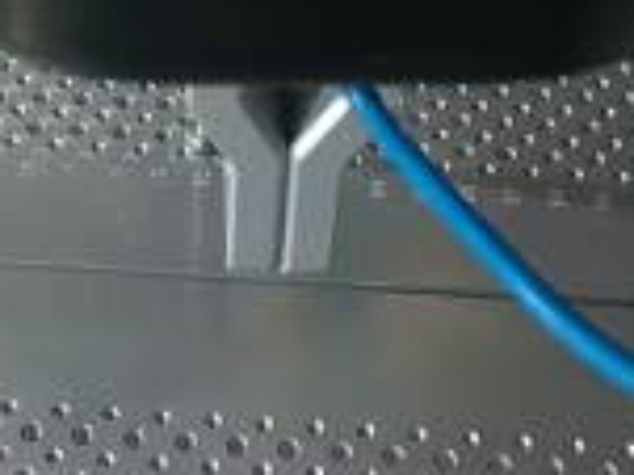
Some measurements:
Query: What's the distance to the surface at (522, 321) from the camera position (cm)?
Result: Approximately 54.4 cm.
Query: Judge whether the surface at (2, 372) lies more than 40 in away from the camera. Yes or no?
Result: no
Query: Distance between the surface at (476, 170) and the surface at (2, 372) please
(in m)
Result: Roughly 0.234 m in a straight line.
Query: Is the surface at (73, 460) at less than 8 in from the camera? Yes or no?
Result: no
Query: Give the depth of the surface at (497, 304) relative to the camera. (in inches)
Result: Depth: 21.6 in.
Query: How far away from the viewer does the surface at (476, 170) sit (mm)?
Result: The surface at (476, 170) sits about 593 mm away.
